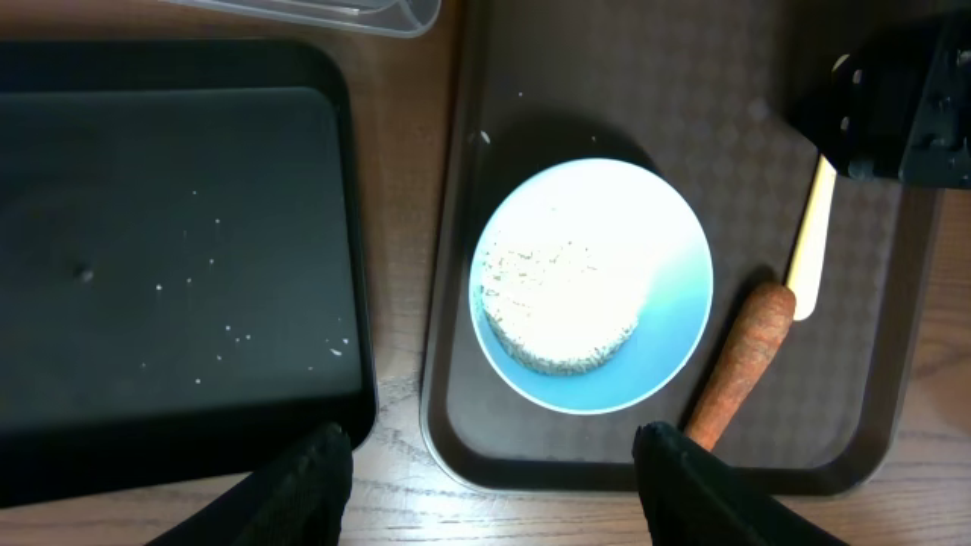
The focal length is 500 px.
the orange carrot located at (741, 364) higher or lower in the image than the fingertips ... higher
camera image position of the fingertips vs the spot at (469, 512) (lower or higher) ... higher
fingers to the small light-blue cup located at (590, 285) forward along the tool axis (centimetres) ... 17
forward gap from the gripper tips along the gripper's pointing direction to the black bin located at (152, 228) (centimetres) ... 15
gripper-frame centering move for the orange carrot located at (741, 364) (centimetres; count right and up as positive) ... +14, -9
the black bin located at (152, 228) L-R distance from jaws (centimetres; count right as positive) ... -16
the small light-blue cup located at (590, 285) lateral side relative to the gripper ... right
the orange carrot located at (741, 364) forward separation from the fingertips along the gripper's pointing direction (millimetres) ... 154
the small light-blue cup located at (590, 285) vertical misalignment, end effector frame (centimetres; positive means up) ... -5
